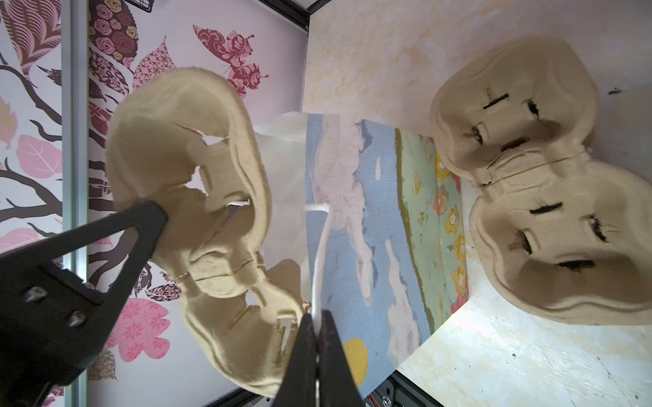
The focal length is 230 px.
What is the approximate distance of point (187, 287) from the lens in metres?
0.150

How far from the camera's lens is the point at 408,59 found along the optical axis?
1.301 ft

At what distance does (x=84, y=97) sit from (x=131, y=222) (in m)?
0.413

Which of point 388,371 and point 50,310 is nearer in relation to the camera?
point 50,310

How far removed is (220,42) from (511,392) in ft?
2.543

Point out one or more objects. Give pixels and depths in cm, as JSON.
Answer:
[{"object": "carrier", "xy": [183, 141], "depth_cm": 15.6}]

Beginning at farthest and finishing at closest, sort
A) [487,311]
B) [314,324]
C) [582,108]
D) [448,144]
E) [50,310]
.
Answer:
[487,311] > [448,144] > [582,108] > [50,310] > [314,324]

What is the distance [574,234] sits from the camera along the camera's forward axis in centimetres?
18.8

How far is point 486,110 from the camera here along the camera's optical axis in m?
0.225

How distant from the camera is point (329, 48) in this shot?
1.791ft

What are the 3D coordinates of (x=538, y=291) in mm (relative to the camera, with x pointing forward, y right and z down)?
(186, 180, 73)

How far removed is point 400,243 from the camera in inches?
8.23

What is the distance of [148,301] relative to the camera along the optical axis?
502 mm

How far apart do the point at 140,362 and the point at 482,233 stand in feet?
2.275

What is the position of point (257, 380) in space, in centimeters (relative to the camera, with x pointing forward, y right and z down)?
(16.9, -4.5, 12.7)

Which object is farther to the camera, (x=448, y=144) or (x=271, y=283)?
(x=448, y=144)

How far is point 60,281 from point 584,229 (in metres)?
0.364

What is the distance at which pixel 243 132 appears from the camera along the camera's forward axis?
0.112m
